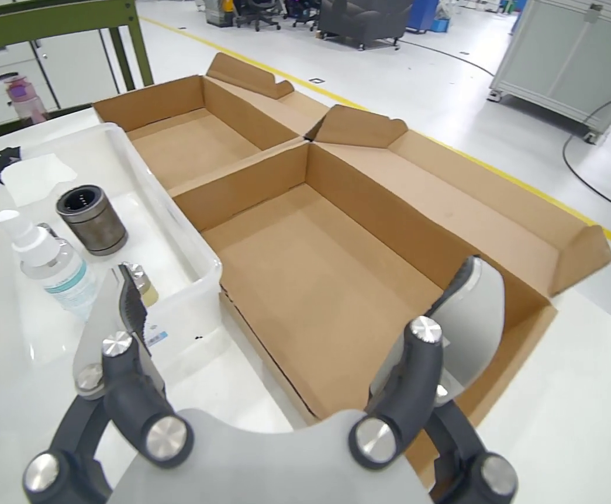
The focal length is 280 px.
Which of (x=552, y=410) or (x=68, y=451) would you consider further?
(x=552, y=410)

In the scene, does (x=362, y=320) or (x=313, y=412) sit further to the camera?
(x=362, y=320)

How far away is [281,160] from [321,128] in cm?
7.4

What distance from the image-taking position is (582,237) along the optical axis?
379 millimetres

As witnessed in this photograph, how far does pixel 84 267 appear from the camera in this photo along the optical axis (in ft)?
0.760

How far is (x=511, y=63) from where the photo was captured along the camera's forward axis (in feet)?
7.493

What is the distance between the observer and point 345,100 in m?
2.201

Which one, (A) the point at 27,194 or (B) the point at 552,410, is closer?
(B) the point at 552,410

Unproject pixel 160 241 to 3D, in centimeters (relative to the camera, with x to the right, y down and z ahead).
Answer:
(-18.8, -1.2, 34.5)

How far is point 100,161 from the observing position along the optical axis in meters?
0.350

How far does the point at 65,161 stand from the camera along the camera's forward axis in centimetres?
32.1

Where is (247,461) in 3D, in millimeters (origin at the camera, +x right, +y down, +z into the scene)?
(-12, 42, 54)

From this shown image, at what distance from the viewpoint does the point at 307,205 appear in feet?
1.318

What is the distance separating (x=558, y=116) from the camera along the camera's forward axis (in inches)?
97.14

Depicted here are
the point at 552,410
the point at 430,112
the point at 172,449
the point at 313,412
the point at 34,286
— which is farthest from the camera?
the point at 430,112

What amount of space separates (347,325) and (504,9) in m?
8.904

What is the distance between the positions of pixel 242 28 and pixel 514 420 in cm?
498.9

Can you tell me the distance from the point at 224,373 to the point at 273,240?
0.168m

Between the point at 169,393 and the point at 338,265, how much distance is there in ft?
0.717

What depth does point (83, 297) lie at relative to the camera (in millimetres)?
237

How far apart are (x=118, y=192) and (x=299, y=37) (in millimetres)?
4230

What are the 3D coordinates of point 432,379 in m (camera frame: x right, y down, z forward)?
(0.033, 0.034, 0.076)

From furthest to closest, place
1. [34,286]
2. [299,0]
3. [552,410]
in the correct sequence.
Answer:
1. [299,0]
2. [34,286]
3. [552,410]
